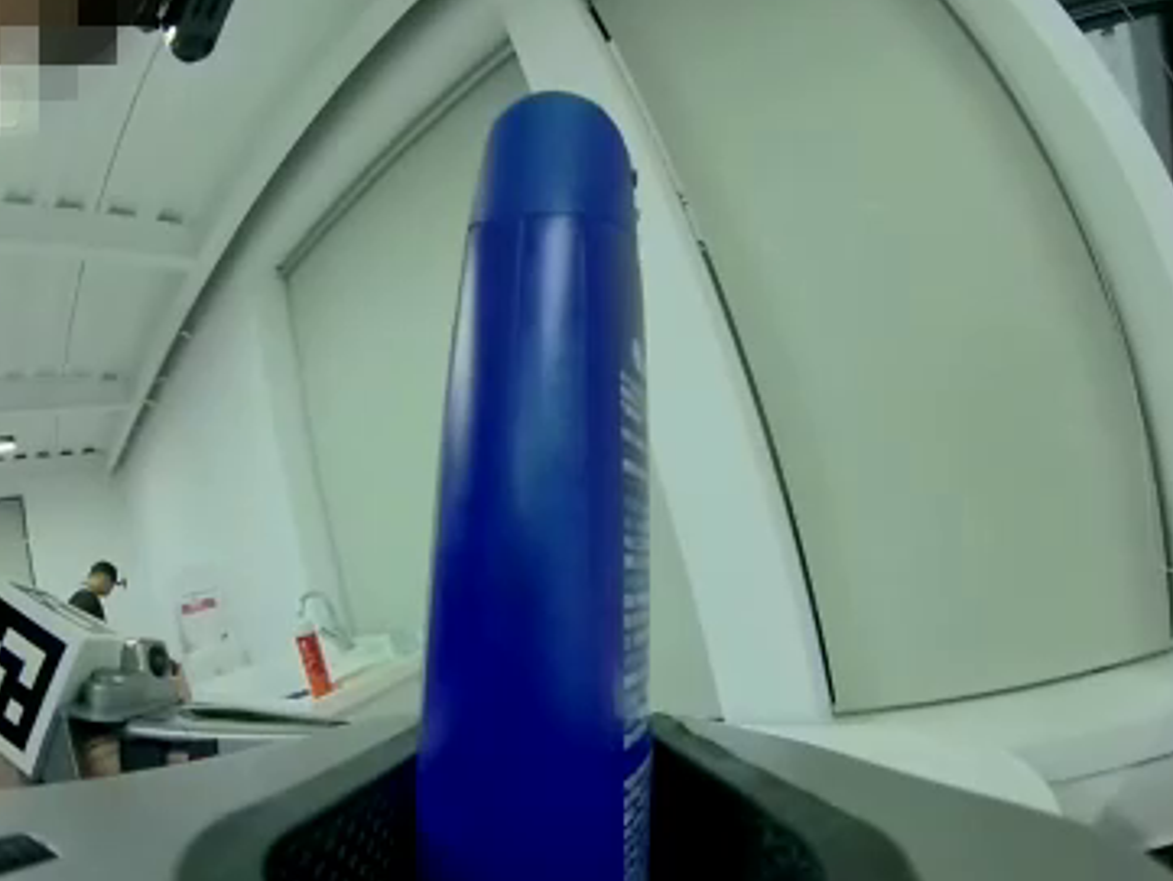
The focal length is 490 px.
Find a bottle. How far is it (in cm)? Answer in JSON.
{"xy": [534, 755], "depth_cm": 6.2}
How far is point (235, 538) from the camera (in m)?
2.382
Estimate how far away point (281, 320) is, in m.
2.137
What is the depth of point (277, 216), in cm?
186.9
